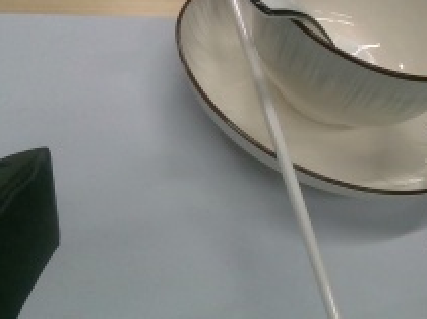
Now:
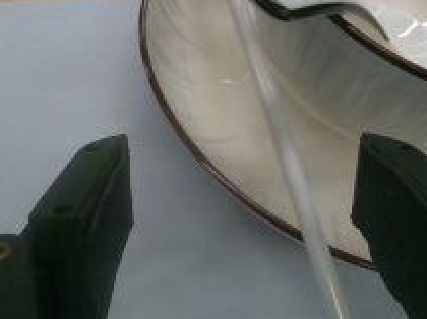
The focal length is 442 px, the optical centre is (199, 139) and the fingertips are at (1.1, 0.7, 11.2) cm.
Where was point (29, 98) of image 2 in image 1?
[92, 80]
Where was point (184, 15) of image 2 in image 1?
[203, 33]
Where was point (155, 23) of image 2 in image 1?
[185, 34]
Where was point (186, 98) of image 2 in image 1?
[205, 84]
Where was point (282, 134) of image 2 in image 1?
[265, 97]
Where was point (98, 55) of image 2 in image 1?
[141, 57]
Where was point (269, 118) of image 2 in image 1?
[258, 89]
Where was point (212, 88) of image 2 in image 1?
[221, 80]
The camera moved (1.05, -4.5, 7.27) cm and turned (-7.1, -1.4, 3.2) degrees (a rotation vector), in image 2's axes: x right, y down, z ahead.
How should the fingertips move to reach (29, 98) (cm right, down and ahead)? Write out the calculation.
Same point in image 1: (92, 80)
Lens distortion: small
With the camera's turn undone = (92, 80) rotated by (7.1, 1.4, -3.2) degrees = (96, 30)
Shift in y = 30 - 98 = -68 px
Pixels from centre = 30 - 139 = -109 px
Depth = (focal length · move down - pixels from centre · move ahead) / shift = (442 · (-4.5) - (-109) · 7.27) / (-68) = (-1989 - (-792.43)) / (-68) = -1196.57 / (-68) = 17.6 cm
Right of the camera = (x - centre x) · depth / focal length = (29 - 199) · 17.6 / 442 = -6.8 cm
Down from the camera = (y - centre y) · depth / focal length = (98 - 139) · 17.6 / 442 = -1.6 cm
Offset = (right, down, depth) - fingertips = (-6.8, -1.6, 17.6) - (1.1, 0.7, 11.2) = (-7.9, -2.3, 6.4) cm
If I closed now, would that point be between the fingertips? no
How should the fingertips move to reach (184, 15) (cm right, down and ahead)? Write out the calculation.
Same point in image 1: (203, 33)
Lens distortion: small
With the camera's turn undone = (203, 33) rotated by (7.1, 1.4, -3.2) degrees = (206, -27)
Shift in y = -27 - 15 = -42 px
Pixels from centre = -27 - 139 = -166 px
Depth = (focal length · move down - pixels from centre · move ahead) / shift = (442 · (-4.5) - (-166) · 7.27) / (-42) = (-1989 - (-1206.82)) / (-42) = -782.18 / (-42) = 18.6 cm
Right of the camera = (x - centre x) · depth / focal length = (184 - 199) · 18.6 / 442 = -0.6 cm
Down from the camera = (y - centre y) · depth / focal length = (15 - 139) · 18.6 / 442 = -5.2 cm
Offset = (right, down, depth) - fingertips = (-0.6, -5.2, 18.6) - (1.1, 0.7, 11.2) = (-1.7, -5.9, 7.4) cm
If I closed now, would that point be between the fingertips? no
